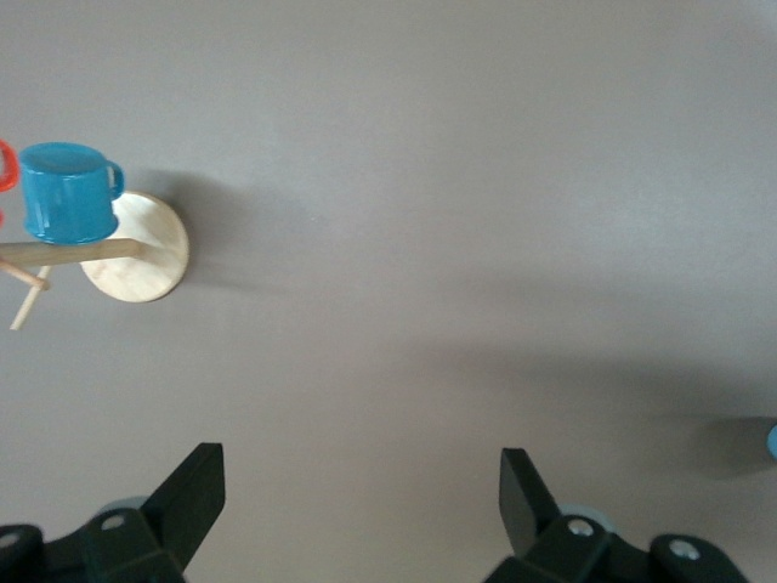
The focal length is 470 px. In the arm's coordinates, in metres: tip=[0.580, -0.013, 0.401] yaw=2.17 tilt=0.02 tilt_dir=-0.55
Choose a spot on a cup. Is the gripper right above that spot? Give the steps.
Cup: at (71, 187)
Going straight down, the gripper lands at: (390, 315)
Error right in the image ~ -0.267 m
Error up in the image ~ 0.139 m
Image right, in the arm's axes = (cos(yaw), sin(yaw)) = (cos(2.17), sin(2.17)) = (-0.564, 0.826)
Image up, in the arm's axes = (-sin(yaw), cos(yaw)) = (-0.826, -0.564)
Move = error right * image right + error up * image up = -0.267 * (-0.564, 0.826) + 0.139 * (-0.826, -0.564) = (0.036, -0.299) m
New position = tip + move = (0.580, -0.013) + (0.036, -0.299) = (0.616, -0.312) m
Length of the move = sqrt(0.036**2 + (-0.299)**2) = 0.301 m
Lined up (within 0.02 m)? 0.301 >= 0.02, so no
